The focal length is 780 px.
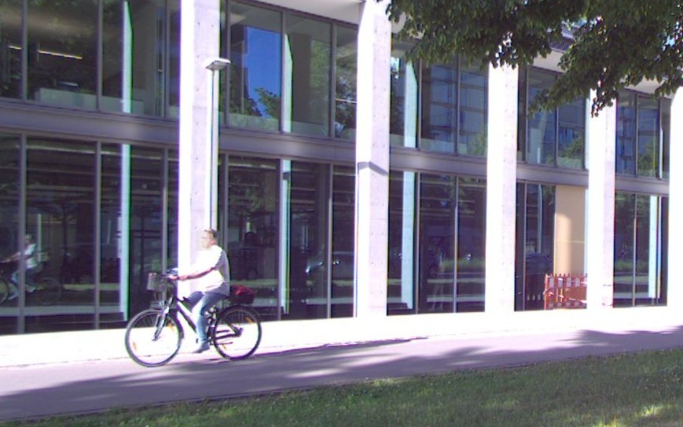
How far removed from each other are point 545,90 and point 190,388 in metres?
4.98

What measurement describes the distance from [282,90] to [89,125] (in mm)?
5636

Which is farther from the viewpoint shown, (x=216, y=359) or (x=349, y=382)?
(x=216, y=359)

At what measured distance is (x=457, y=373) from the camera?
9651 mm

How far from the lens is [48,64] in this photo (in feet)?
89.8

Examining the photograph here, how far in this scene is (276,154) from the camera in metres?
17.6

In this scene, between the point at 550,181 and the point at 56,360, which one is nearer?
the point at 56,360

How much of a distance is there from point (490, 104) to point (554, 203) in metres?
4.72

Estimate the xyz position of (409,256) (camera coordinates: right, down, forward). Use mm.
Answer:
(1906, 1153, 21587)

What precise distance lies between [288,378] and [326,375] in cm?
47

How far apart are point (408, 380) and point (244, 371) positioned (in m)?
1.99

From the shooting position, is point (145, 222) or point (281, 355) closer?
point (281, 355)

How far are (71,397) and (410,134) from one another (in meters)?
14.8

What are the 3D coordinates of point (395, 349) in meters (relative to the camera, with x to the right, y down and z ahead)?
(0.82, 1.95, 11.59)

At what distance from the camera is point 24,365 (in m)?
10.3

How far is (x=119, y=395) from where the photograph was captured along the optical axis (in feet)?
27.0

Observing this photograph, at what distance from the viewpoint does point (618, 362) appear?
401 inches

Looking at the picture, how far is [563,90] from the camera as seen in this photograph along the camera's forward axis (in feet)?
26.0

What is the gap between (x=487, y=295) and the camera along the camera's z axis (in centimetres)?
1860

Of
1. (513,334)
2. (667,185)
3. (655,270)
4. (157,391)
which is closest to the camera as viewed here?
(157,391)

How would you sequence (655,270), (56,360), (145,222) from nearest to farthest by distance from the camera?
(56,360) → (145,222) → (655,270)

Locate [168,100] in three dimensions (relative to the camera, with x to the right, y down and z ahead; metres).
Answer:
(-3.33, -2.14, 16.45)

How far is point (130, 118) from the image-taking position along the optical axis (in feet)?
52.4
